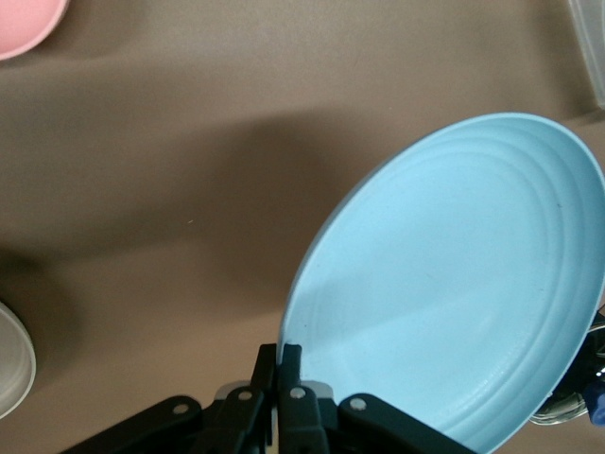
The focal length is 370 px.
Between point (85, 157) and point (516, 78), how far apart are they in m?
0.405

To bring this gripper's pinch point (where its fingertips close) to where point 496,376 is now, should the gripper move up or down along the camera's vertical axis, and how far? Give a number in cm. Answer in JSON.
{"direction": "down", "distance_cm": 3.2}

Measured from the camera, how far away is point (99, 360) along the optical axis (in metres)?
0.394

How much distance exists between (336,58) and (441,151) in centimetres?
19.7

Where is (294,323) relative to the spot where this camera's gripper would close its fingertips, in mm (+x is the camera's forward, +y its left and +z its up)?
(-8, -6, 19)

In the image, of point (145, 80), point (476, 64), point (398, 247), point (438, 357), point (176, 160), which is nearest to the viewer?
point (398, 247)

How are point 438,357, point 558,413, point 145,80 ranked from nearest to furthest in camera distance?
point 438,357, point 145,80, point 558,413

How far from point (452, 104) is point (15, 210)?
0.407 meters

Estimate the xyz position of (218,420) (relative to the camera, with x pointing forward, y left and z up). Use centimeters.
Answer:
(10.0, 2.4, -5.3)

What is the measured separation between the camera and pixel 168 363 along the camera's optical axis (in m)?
0.416

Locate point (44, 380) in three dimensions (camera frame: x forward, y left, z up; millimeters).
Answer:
(389, 279, -163)

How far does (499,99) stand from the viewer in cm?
36.2

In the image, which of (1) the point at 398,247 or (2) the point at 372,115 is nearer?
(1) the point at 398,247

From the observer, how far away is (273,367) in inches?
5.54

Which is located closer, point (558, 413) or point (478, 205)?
point (478, 205)

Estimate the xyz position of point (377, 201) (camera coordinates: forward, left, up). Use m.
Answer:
(0.155, -0.031, 0.011)

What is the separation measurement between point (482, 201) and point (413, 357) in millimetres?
91

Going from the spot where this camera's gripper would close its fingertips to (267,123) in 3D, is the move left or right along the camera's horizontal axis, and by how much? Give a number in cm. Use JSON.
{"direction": "left", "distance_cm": 2.2}

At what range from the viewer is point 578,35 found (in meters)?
0.349

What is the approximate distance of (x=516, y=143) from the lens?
0.532ft

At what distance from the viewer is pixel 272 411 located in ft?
0.429

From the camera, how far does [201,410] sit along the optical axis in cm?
11.4

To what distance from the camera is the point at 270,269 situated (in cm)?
39.0

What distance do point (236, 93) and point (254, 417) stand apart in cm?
26.7

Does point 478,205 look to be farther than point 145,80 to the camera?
No

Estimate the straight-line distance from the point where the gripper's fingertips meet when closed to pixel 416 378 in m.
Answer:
0.089

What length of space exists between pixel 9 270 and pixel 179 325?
16.2 centimetres
